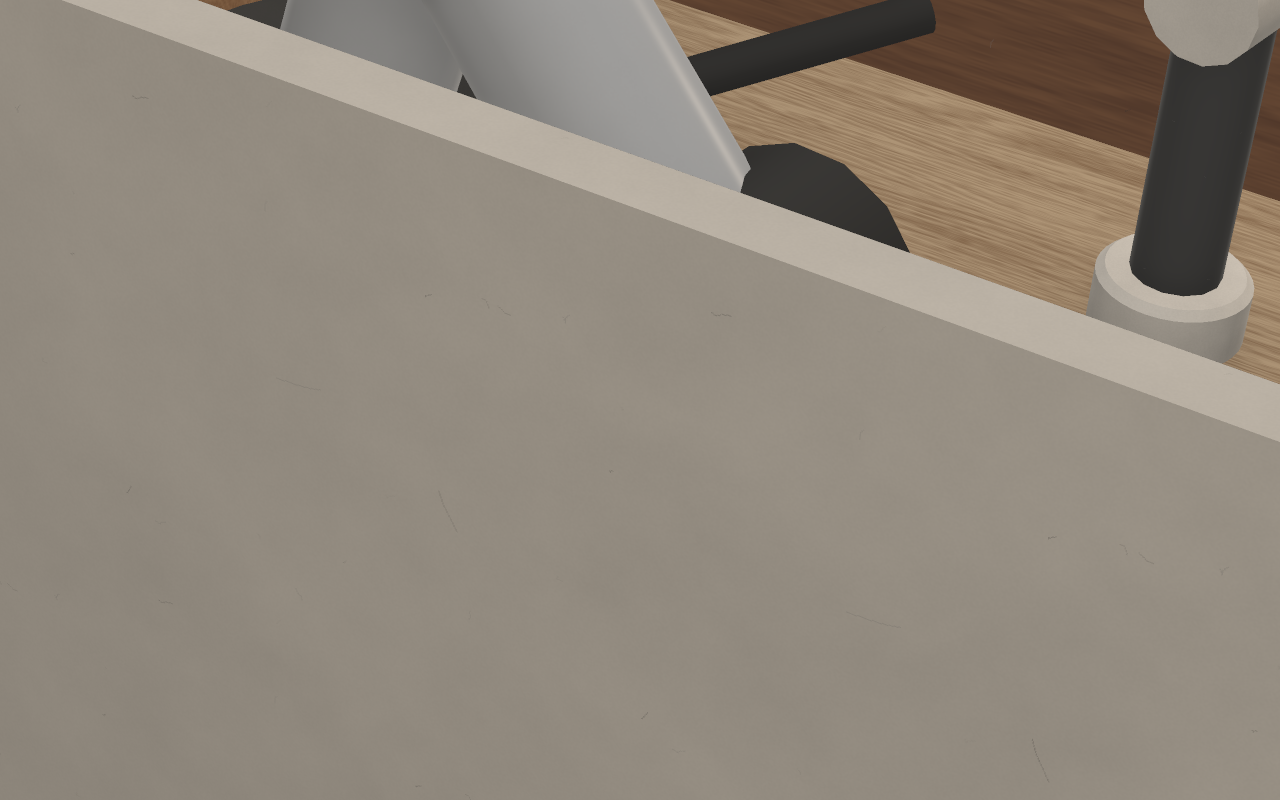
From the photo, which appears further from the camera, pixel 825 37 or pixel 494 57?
pixel 825 37

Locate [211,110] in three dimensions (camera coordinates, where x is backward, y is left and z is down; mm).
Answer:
(-709, 107, -72)

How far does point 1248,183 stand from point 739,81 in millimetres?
499

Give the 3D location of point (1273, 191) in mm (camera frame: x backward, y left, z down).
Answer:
(-1774, -395, -130)

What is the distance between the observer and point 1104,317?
1306 mm

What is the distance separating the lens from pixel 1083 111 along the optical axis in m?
1.815

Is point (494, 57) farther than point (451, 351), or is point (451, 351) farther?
point (494, 57)

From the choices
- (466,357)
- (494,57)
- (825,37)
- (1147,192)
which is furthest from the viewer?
(825,37)

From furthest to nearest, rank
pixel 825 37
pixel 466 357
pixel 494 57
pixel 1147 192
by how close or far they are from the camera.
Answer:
pixel 825 37, pixel 1147 192, pixel 494 57, pixel 466 357

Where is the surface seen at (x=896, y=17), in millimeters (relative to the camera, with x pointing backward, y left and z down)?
(-1419, -128, -191)

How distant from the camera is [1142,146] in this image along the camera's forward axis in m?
1.806

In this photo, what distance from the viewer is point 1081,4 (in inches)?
69.97

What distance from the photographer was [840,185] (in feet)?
2.592

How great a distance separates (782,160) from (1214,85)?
486 millimetres

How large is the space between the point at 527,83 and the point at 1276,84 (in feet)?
3.417

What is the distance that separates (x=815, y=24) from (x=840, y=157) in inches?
2.75

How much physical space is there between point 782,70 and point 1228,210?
0.251 meters

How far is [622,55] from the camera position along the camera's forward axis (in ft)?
2.578

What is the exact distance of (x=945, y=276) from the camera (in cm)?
64.0

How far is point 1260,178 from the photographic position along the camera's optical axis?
177.4 centimetres

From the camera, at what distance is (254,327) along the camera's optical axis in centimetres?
74.1

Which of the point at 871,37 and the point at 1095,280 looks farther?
the point at 871,37

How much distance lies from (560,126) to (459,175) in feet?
0.364
